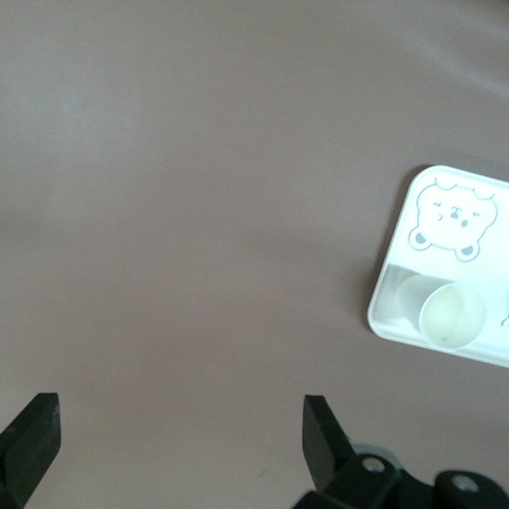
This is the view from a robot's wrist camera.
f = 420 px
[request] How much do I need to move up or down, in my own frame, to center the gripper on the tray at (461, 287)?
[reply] 0.7 cm up
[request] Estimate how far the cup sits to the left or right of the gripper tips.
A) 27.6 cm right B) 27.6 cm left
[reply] A
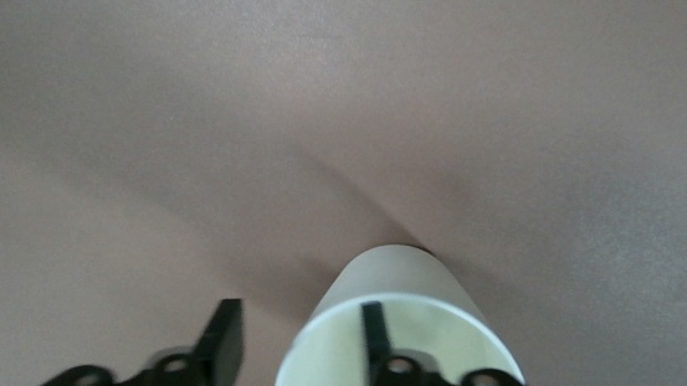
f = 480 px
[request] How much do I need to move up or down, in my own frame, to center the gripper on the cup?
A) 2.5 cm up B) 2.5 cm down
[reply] B
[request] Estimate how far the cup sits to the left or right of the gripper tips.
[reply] 1.0 cm right
